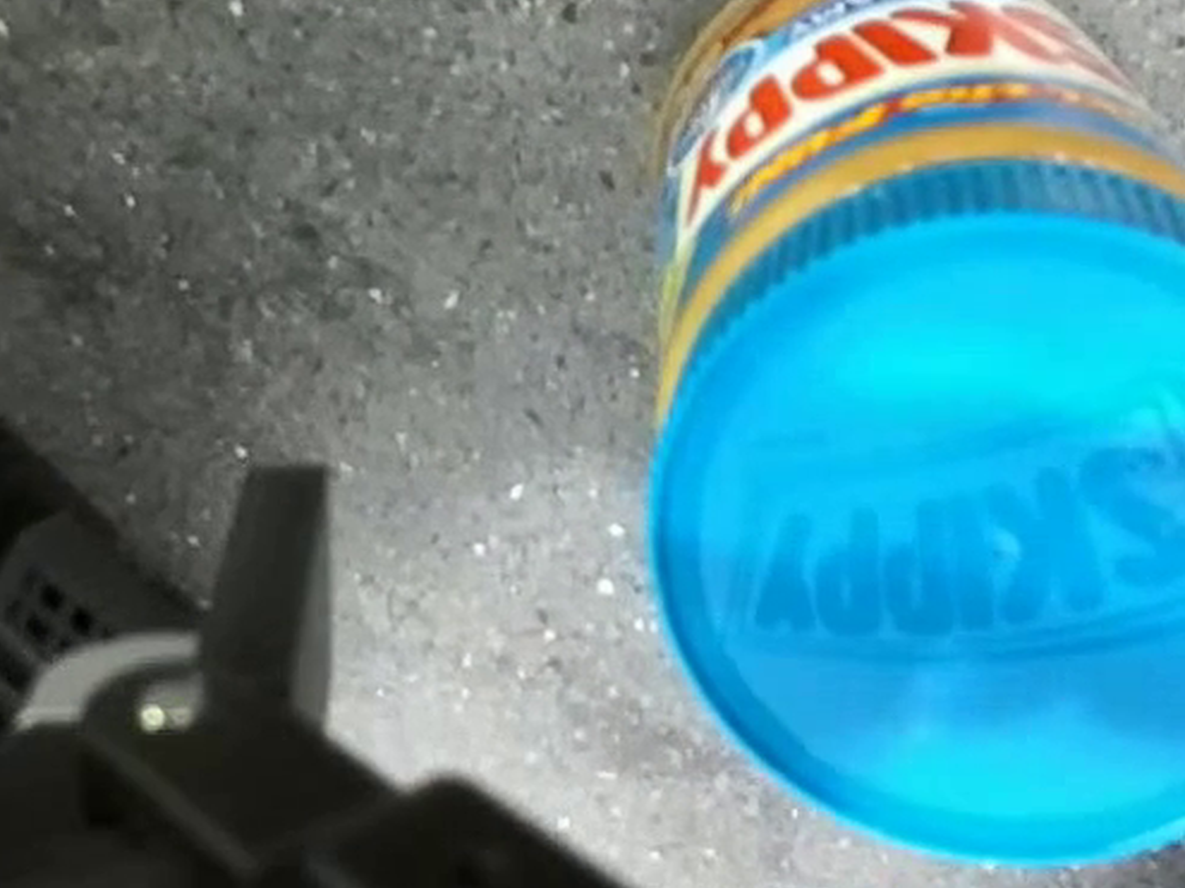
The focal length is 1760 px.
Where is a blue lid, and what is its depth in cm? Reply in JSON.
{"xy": [1011, 400], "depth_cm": 16.5}
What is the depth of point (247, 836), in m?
0.10
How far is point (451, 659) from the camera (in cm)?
34.4
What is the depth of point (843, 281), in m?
0.16
